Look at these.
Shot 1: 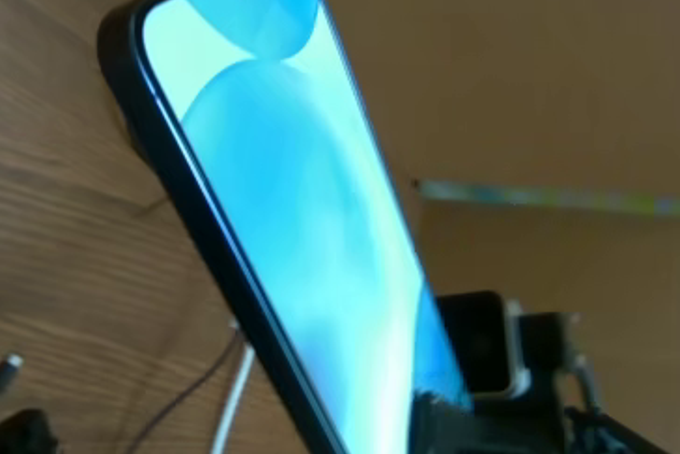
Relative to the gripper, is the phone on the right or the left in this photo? Left
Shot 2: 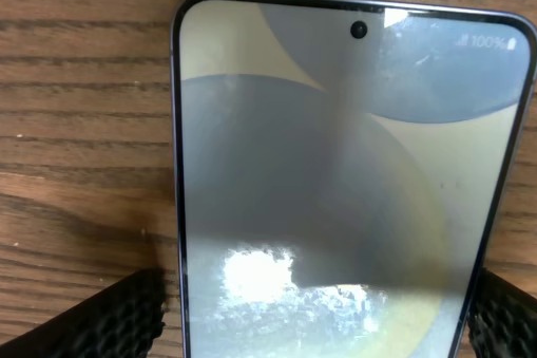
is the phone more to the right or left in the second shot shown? Right
